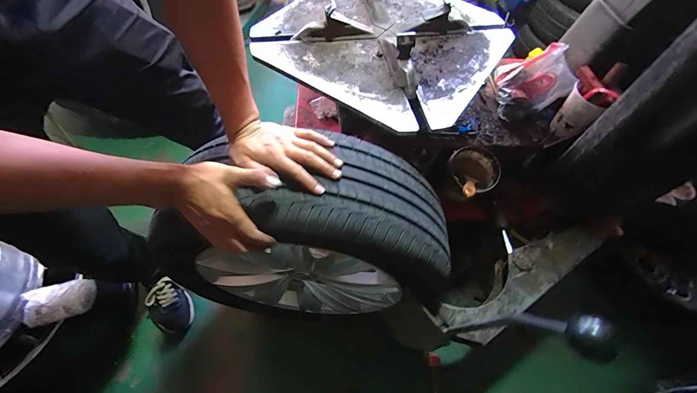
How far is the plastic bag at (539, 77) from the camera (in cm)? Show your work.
Endpoints: (496, 110), (576, 78)
Actual size ≈ 24.2 cm
Size in pixels = √((576 - 496)² + (110 - 78)²) = 86 px
Focal length ≈ 300 px
Depth = focal length · actual size / size in pixels = 300 · 24.2 / 86 = 84.4 cm
